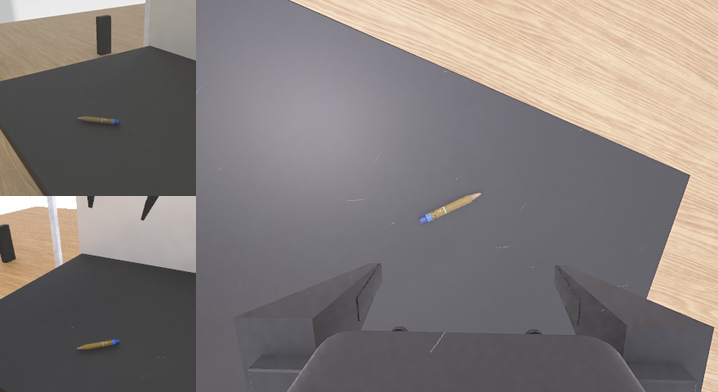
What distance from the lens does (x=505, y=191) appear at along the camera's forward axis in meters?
0.451

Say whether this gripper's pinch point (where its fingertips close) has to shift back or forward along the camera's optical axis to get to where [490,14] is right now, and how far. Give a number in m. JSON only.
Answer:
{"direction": "forward", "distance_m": 0.925}

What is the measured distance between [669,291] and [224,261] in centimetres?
158.3

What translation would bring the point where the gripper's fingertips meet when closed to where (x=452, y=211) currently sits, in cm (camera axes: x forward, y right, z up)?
(29.6, -1.2, 1.5)

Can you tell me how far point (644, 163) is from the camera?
493mm

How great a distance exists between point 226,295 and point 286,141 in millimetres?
219

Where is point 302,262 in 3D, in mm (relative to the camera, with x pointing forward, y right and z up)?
(405, -212, -91)

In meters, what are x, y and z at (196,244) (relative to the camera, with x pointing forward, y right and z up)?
(0.379, -0.335, -0.061)

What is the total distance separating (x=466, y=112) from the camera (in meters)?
0.431

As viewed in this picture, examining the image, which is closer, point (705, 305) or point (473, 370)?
point (473, 370)

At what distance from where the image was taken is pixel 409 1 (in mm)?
1014

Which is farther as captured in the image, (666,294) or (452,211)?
(666,294)

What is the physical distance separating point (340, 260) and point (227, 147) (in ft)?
0.668

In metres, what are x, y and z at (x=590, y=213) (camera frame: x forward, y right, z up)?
(0.481, 0.217, -0.029)

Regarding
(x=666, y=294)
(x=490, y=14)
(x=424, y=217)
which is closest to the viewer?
(x=424, y=217)

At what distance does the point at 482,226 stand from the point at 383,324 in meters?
0.204

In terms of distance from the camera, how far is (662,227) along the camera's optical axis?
1.668 feet

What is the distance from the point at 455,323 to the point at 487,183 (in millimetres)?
220

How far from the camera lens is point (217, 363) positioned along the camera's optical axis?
0.394 metres

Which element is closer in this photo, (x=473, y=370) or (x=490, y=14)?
(x=473, y=370)

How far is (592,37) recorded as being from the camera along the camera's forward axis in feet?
3.765

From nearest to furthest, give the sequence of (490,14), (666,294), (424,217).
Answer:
(424,217)
(490,14)
(666,294)

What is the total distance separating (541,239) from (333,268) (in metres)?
0.315

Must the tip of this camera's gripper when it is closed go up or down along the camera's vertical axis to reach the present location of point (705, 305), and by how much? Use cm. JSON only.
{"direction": "down", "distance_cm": 45.9}

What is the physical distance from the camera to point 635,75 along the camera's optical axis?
119.4cm

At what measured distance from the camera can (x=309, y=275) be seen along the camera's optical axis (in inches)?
16.05

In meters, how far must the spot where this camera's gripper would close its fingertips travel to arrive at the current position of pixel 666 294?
1.530
